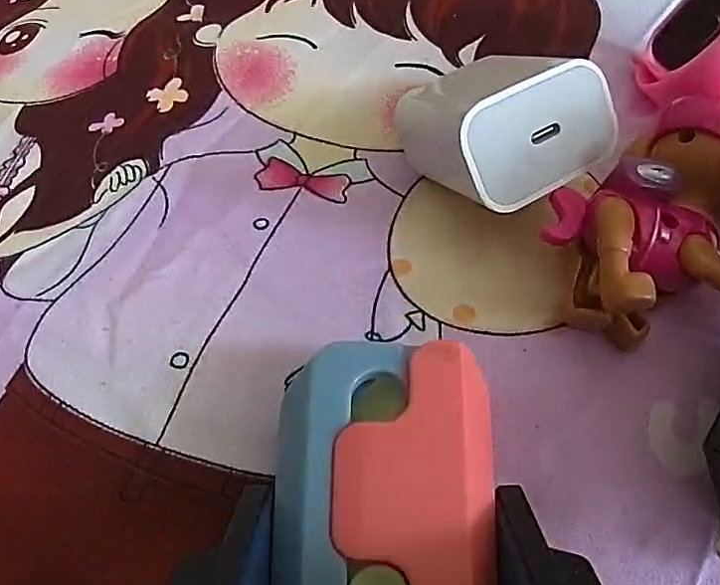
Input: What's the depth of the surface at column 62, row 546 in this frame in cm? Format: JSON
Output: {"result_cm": 11}
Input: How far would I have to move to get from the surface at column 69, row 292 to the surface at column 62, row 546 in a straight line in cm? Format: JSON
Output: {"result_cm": 7}
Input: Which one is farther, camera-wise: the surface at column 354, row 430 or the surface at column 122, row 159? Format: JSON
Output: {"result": "surface at column 122, row 159"}
